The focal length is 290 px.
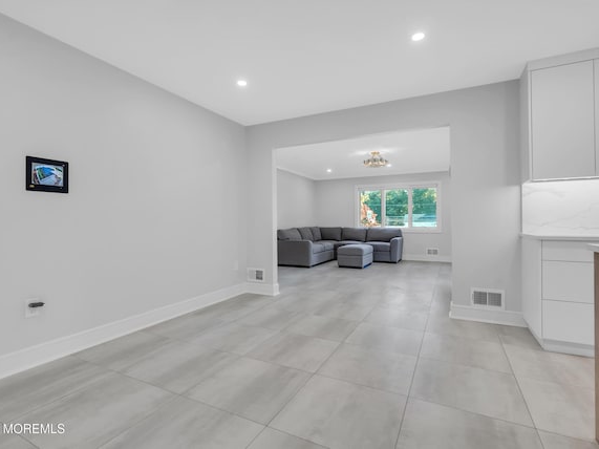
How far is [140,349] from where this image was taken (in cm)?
247

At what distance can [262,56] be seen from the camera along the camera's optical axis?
8.58 ft

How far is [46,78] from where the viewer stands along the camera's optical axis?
228cm

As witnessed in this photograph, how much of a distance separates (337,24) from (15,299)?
10.2 feet

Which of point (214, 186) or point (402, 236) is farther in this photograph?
point (402, 236)

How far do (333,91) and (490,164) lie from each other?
1858 mm

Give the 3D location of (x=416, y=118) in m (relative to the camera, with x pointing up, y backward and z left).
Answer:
(1.24, -3.44, -1.37)

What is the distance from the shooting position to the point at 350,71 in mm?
2873

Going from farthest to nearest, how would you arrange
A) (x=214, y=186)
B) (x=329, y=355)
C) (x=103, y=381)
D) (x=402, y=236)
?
(x=402, y=236)
(x=214, y=186)
(x=329, y=355)
(x=103, y=381)

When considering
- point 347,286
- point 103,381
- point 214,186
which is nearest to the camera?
point 103,381

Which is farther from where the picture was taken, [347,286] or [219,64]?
[347,286]

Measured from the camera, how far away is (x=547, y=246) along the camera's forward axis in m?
2.46

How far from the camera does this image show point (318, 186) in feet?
32.0

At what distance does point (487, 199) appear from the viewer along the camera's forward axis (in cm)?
314

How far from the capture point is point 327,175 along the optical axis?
901 cm

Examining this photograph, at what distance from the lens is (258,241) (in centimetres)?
436

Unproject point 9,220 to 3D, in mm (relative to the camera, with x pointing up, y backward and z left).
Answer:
(27, -2078, 2067)

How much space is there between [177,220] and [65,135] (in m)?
1.32

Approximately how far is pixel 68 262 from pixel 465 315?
152 inches

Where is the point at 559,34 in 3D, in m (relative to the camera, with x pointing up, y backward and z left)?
(1.50, -2.33, -2.04)

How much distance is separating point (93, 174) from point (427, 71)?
3.26m

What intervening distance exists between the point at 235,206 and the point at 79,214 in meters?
2.08

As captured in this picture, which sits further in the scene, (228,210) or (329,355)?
(228,210)
